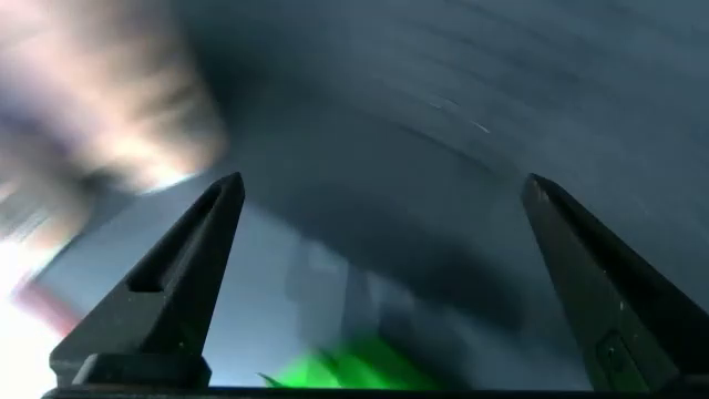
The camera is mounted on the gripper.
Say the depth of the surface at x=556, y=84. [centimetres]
26.9 cm

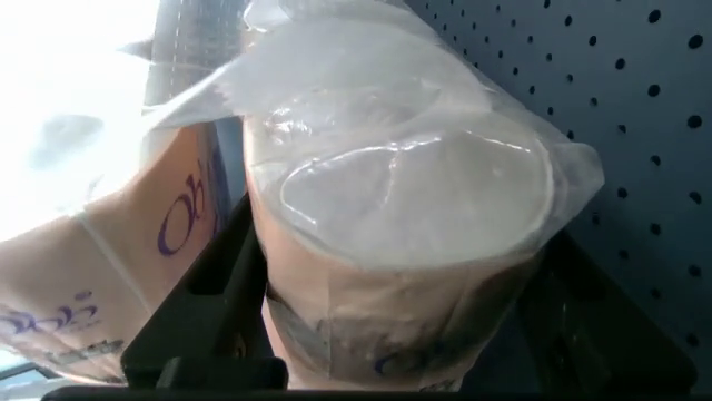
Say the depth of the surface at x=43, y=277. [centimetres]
9.9 cm

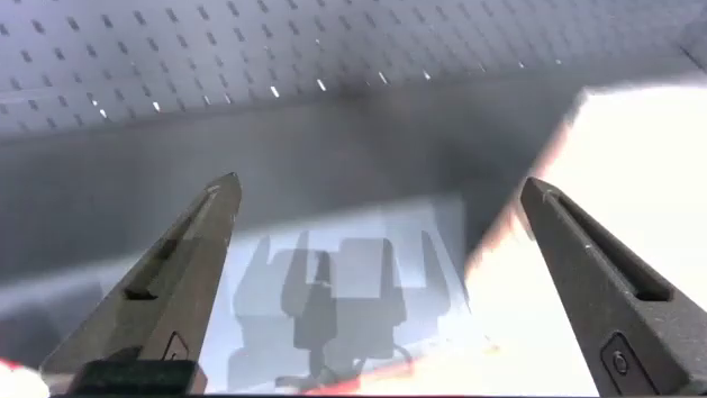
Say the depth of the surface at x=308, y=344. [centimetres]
28.1 cm

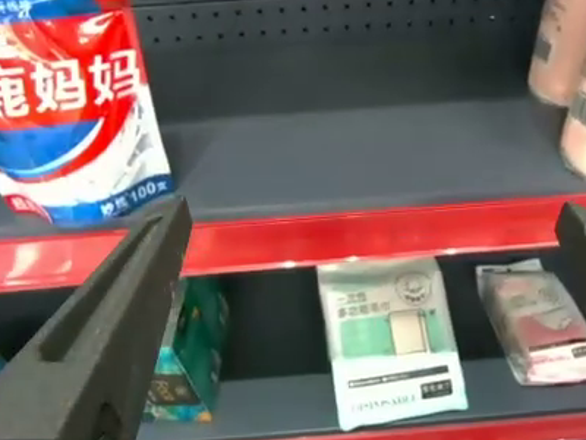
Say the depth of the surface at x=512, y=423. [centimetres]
60.0 cm

